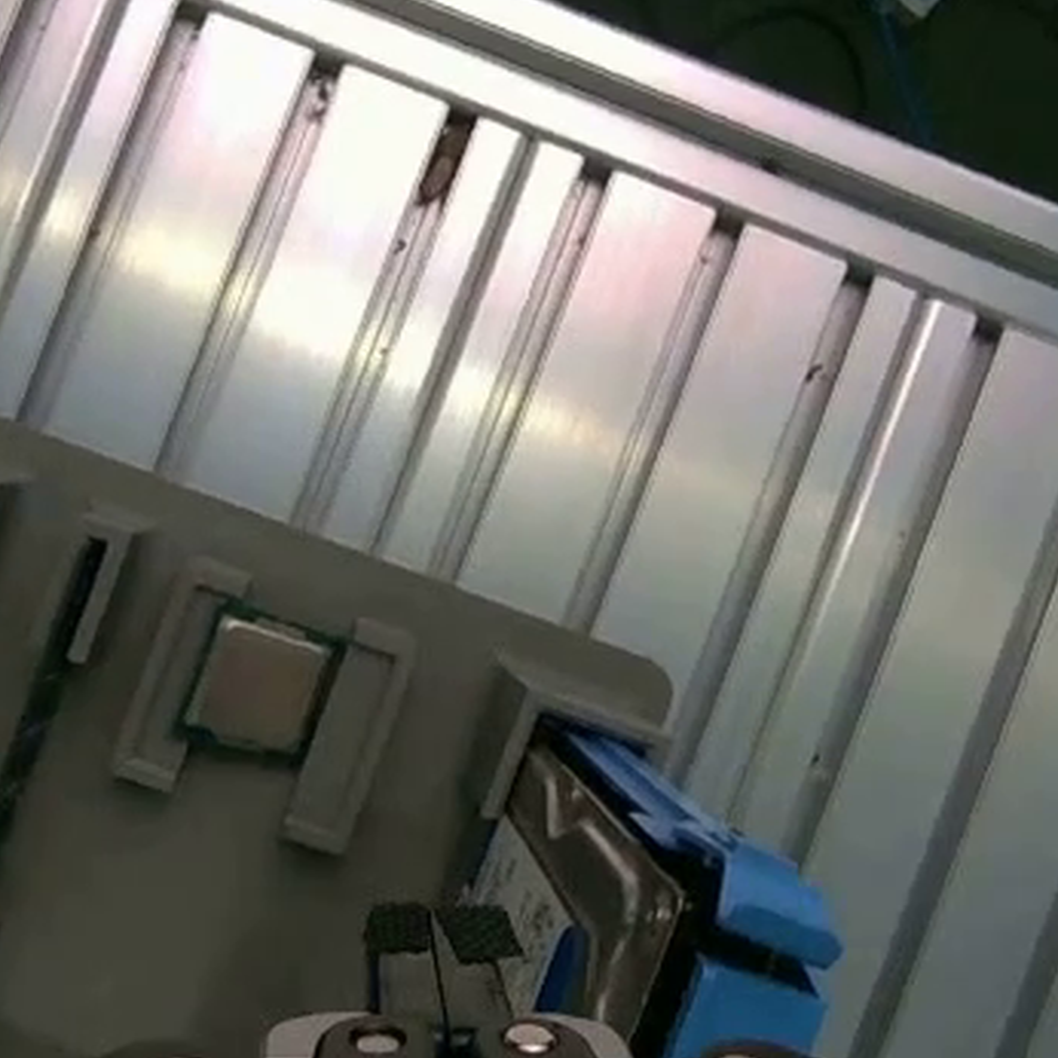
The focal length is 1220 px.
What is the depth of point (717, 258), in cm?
33.9
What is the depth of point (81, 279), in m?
0.332
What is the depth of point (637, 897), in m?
0.193
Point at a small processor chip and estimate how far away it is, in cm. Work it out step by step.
Position in the image: (258, 686)
Endpoints: (238, 748), (279, 624)
Size in the image = √((279 − 238)² + (748 − 624)²) = 131 px
True size ≈ 3.4 cm
Distance = focal length × true size ÷ size in the image = 1220 × 3.4 ÷ 131 = 31.7 cm
